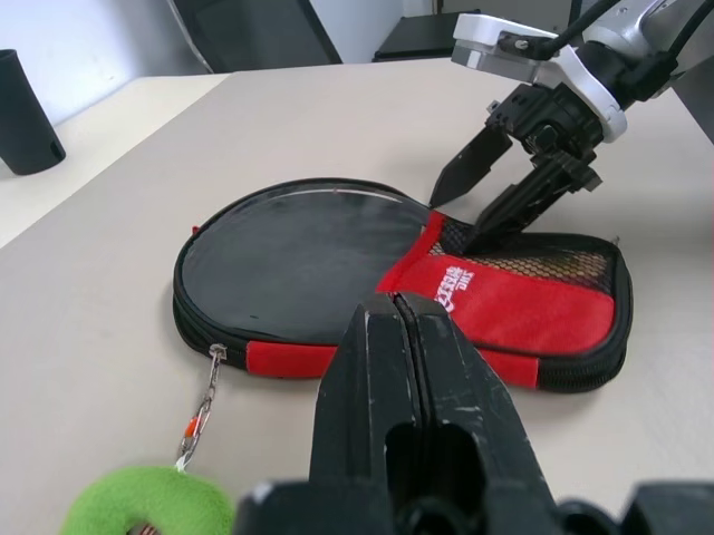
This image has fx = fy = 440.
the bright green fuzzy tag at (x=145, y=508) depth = 0.185 m
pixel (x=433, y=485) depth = 0.064 m
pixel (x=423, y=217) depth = 0.314 m
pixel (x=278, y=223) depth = 0.335 m
